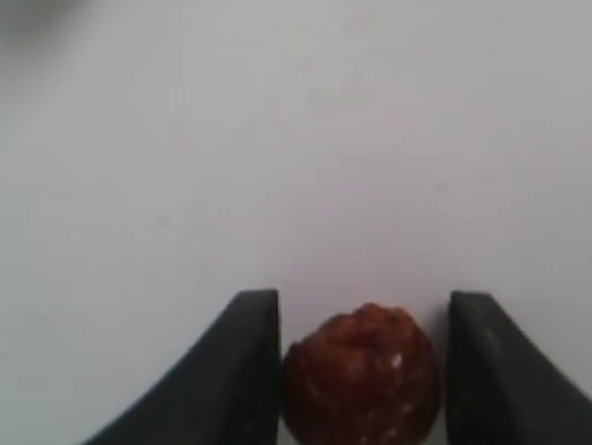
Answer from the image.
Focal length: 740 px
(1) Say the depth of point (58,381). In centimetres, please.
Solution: About 14.8 cm.
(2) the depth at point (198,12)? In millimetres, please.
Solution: About 119 mm.
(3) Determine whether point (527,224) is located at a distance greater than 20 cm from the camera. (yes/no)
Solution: No.
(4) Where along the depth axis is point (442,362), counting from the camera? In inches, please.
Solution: About 5.0 in.
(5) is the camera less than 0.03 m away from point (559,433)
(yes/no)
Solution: No.
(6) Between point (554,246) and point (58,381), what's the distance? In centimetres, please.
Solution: About 9.4 cm.
